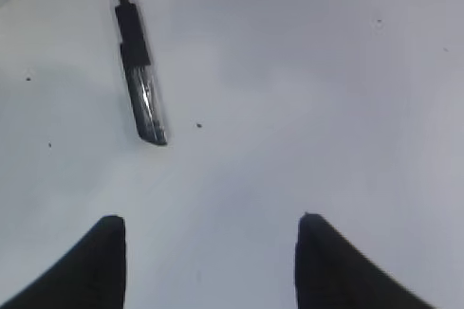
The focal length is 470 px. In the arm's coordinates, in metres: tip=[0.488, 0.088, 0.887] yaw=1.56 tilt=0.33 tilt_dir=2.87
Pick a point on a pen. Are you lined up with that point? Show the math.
Pen: at (131, 38)
Spot straight below the gripper: (188, 180)
Error right in the image ≈ -0.028 m
Error up in the image ≈ 0.068 m
Image right, in the arm's axes = (cos(yaw), sin(yaw)) = (cos(1.56), sin(1.56)) = (0.011, 1.000)
Image up, in the arm's axes = (-sin(yaw), cos(yaw)) = (-1.000, 0.011)
Move = error right * image right + error up * image up = -0.028 * (0.011, 1.000) + 0.068 * (-1.000, 0.011) = (-0.068, -0.027) m
New position = tip + move = (0.488, 0.088) + (-0.068, -0.027) = (0.420, 0.061) m
Distance to move = sqrt((-0.068)^2 + (-0.027)^2) = 0.073 m
Lined up (within 0.02 m)? 0.073 >= 0.02, so no
